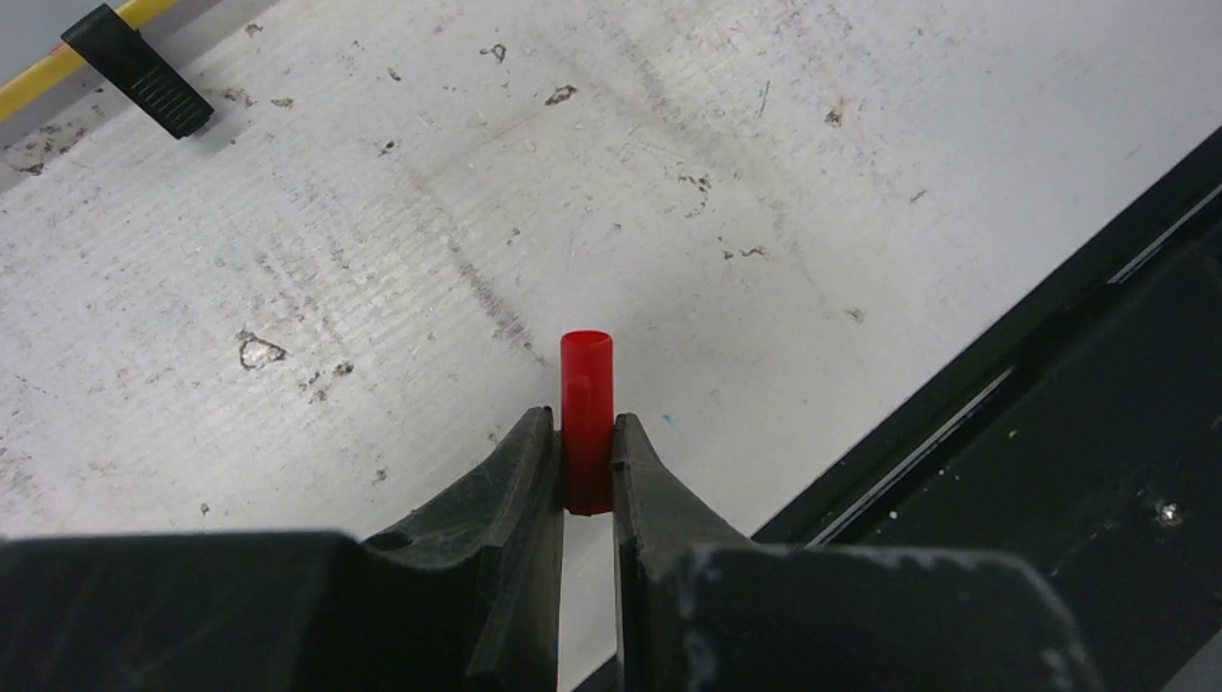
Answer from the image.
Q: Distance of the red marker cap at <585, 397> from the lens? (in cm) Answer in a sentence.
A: The red marker cap at <585, 397> is at a depth of 12.4 cm.
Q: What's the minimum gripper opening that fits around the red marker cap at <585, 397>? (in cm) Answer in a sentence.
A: A gripper closing on the red marker cap at <585, 397> needs an opening of about 1.0 cm.
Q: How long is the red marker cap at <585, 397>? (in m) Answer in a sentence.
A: The object referred to as the red marker cap at <585, 397> is roughly 0.037 m long.
